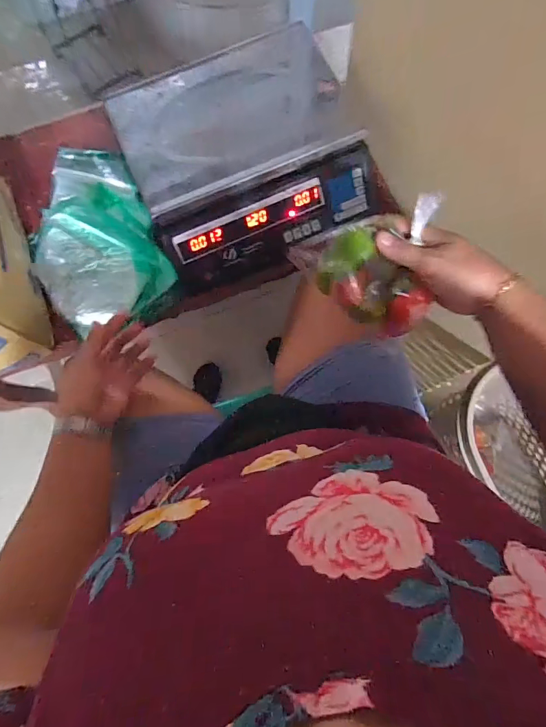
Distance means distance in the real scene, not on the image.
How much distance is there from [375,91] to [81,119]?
566 mm

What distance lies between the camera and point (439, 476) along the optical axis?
0.236 m

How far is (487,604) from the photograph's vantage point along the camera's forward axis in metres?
0.160

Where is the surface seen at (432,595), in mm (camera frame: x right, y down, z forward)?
(69, 100, 168)

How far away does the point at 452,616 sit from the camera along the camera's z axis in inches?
6.31

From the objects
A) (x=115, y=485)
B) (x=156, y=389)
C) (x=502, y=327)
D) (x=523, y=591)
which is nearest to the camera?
(x=523, y=591)

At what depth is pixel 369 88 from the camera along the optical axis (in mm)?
633

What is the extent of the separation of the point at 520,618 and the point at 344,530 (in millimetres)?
80

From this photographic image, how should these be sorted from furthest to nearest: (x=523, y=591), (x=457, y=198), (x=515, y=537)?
(x=457, y=198), (x=515, y=537), (x=523, y=591)

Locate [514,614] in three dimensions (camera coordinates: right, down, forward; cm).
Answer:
(9.7, 10.1, 15.7)

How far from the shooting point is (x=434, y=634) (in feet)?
0.508

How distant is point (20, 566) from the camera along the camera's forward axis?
13.53 inches

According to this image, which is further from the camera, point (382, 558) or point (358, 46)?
point (358, 46)

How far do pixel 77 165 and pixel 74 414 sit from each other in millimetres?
493

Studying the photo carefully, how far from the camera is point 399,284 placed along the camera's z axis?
1.236ft

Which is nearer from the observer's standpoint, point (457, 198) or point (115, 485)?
point (115, 485)

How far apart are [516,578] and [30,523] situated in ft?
1.278

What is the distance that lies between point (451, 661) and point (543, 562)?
0.215 feet

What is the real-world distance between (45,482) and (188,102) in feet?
1.900

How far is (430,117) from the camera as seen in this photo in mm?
591

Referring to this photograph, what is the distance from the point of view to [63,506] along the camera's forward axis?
0.392 metres

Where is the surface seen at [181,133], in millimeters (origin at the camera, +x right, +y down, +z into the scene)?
(-139, -349, 592)

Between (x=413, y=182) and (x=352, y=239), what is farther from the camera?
(x=413, y=182)
